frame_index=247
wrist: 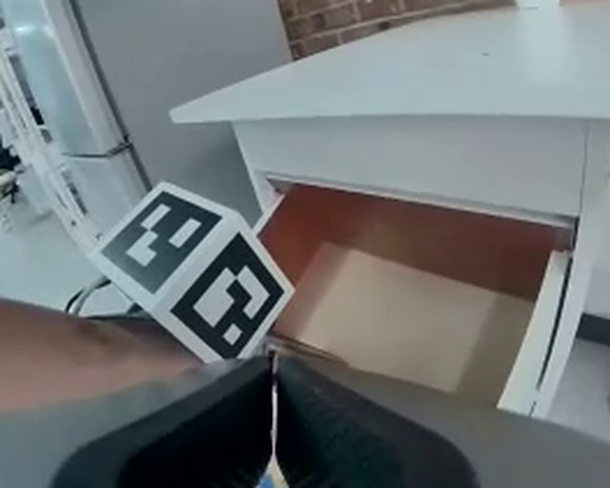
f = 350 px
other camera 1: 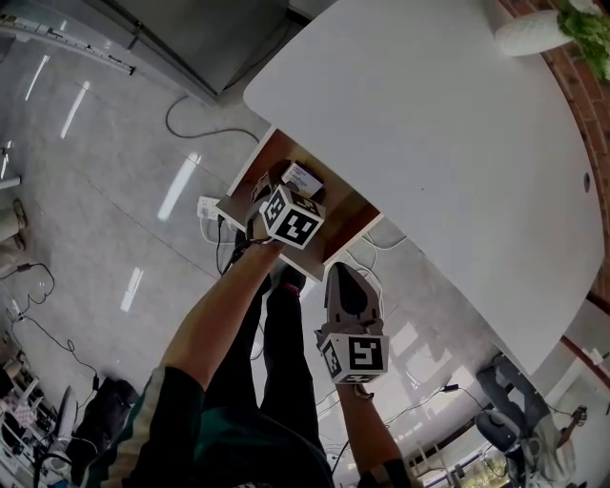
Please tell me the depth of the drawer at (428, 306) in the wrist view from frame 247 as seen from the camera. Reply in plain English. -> About 34.7 cm.
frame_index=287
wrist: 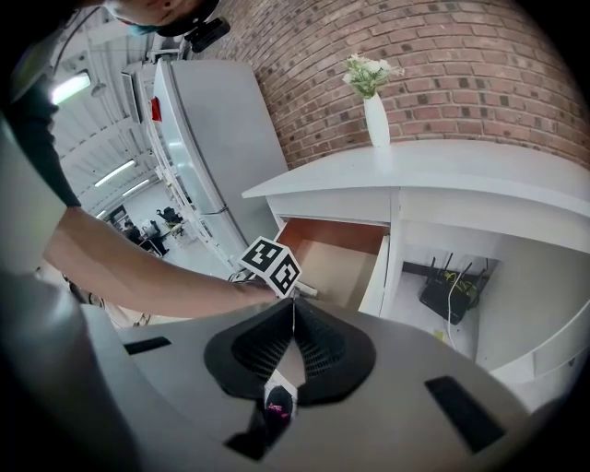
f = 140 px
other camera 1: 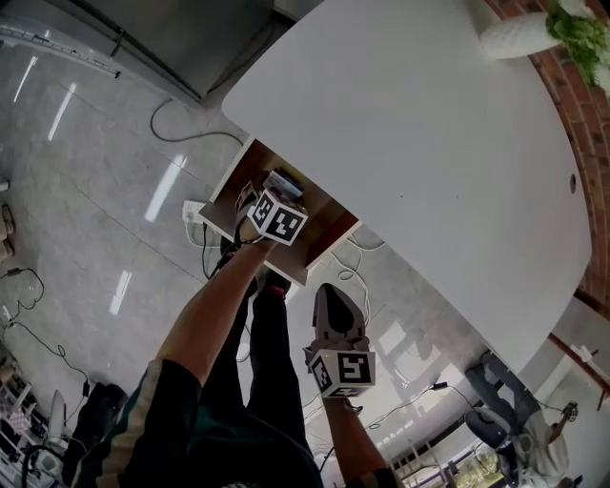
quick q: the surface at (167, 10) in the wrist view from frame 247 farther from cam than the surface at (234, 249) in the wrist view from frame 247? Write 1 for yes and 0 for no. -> 1
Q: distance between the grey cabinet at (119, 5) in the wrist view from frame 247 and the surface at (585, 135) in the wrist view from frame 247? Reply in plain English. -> Close to 70.2 cm.
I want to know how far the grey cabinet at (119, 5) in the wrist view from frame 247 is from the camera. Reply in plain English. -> 49.5 cm from the camera.
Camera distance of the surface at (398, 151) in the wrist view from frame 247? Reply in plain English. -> 23.1 cm from the camera.
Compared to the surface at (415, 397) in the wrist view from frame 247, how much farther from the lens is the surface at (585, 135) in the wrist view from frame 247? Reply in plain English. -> Roughly 6.4 cm farther from the camera.
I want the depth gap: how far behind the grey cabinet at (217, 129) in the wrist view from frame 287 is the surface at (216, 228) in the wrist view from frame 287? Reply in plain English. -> Depth difference is 27.0 cm.
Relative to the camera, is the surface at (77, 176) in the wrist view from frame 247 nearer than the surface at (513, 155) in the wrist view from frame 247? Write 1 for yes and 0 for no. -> 0
